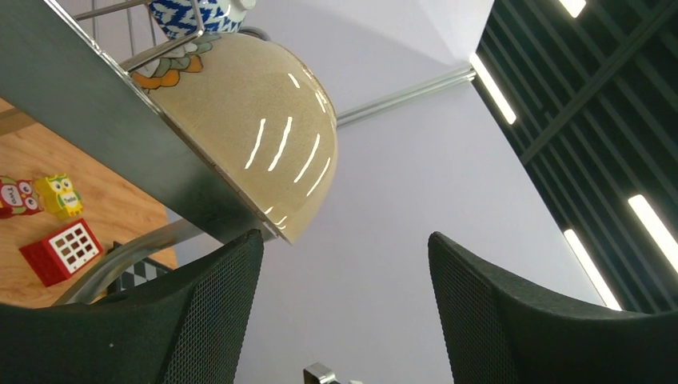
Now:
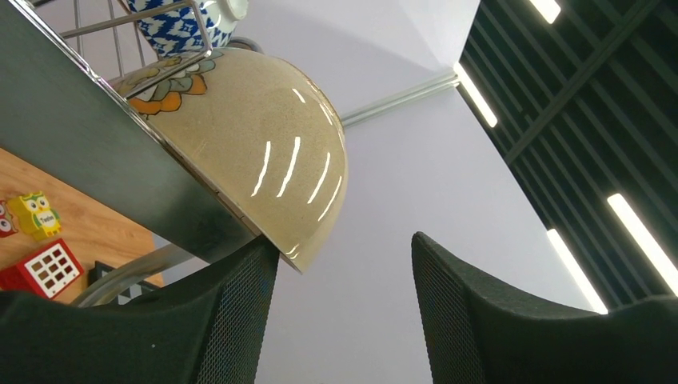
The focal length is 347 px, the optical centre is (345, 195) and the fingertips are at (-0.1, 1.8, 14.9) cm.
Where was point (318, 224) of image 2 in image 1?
[306, 199]
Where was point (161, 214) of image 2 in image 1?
[166, 185]
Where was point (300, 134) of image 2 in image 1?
[287, 111]
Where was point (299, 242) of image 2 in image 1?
[287, 215]
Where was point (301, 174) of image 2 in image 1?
[292, 151]
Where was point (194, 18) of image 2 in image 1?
[205, 7]
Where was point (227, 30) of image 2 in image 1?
[236, 19]
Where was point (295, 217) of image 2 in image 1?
[284, 190]
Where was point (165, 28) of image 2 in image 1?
[177, 16]
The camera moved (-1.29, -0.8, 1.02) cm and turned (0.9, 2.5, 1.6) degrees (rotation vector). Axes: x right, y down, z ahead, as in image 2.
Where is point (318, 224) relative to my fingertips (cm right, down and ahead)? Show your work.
In image 1: (306, 199)
Lens distortion: small
Corrected for the turn = (306, 199) rotated by (-0.9, -2.5, -1.6) degrees = (291, 206)
Disparity in x = 291 - 318 = -27 px
Pixels from centre = 291 - 345 = -54 px
Depth = (focal length × move right - pixels from centre × move ahead) / disparity = (347 × (-1.29) - (-54) × 1.02) / (-27) = (-447.63 - (-55.08)) / (-27) = -392.55 / (-27) = 14.5 cm
Right of the camera = (x - centre x) × depth / focal length = (318 - 345) × 14.5 / 347 = -1.1 cm
Down from the camera = (y - centre y) × depth / focal length = (224 - 195) × 14.5 / 347 = 1.2 cm
From the fingertips = (right, down, depth) - fingertips = (-1.1, 1.2, 14.5) - (-0.1, 1.8, 14.9) = (-1.0, -0.6, -0.4) cm
Between the fingers? yes
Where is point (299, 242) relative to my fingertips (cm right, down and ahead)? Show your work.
In image 1: (287, 215)
Lens distortion: small
Corrected for the turn = (287, 215) rotated by (-0.9, -2.5, -1.6) degrees = (272, 223)
Disparity in x = 272 - 299 = -27 px
Pixels from centre = 272 - 345 = -73 px
Depth = (focal length × move right - pixels from centre × move ahead) / disparity = (347 × (-1.29) - (-73) × 1.02) / (-27) = (-447.63 - (-74.46)) / (-27) = -373.17 / (-27) = 13.8 cm
Right of the camera = (x - centre x) × depth / focal length = (299 - 345) × 13.8 / 347 = -1.8 cm
Down from the camera = (y - centre y) × depth / focal length = (242 - 195) × 13.8 / 347 = 1.9 cm
From the fingertips = (right, down, depth) - fingertips = (-1.8, 1.9, 13.8) - (-0.1, 1.8, 14.9) = (-1.7, 0.1, -1.1) cm
Between the fingers? yes
